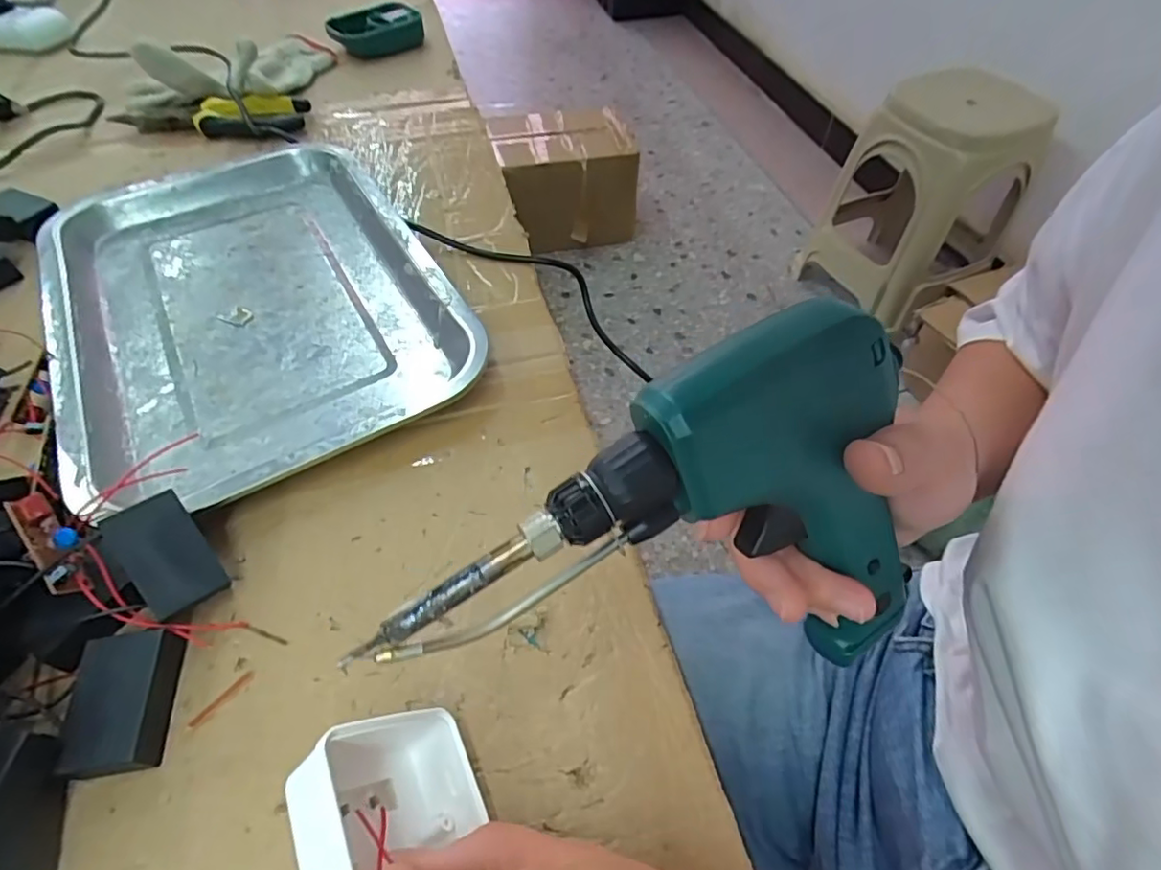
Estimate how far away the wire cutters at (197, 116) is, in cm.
50.9
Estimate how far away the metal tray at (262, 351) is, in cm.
36.4
